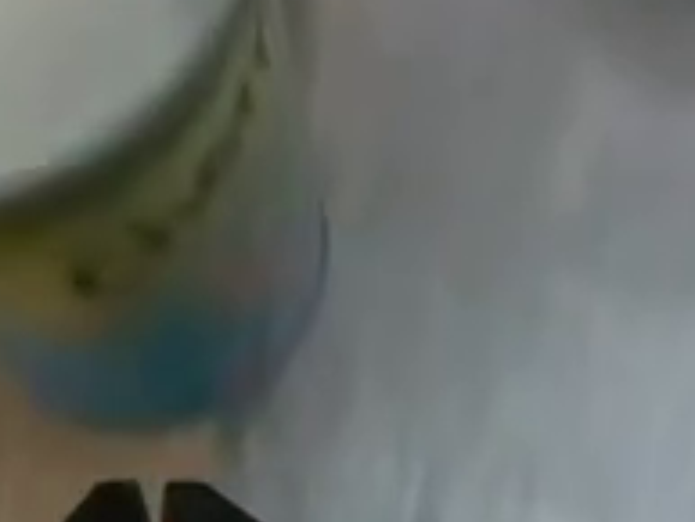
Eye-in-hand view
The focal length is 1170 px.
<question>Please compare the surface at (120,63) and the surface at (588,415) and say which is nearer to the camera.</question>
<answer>The surface at (120,63).</answer>
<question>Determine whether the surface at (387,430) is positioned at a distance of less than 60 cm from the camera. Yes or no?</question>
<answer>Yes.</answer>
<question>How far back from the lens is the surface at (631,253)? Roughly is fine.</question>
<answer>Approximately 25 cm.</answer>
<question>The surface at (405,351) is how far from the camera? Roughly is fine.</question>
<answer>Approximately 25 cm.</answer>
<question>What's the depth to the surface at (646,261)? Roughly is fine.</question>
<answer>Approximately 25 cm.</answer>
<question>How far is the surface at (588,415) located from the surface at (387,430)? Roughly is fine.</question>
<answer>Approximately 4 cm.</answer>
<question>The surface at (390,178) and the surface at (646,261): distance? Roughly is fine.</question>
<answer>Approximately 5 cm.</answer>
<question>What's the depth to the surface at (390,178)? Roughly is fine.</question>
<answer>Approximately 26 cm.</answer>
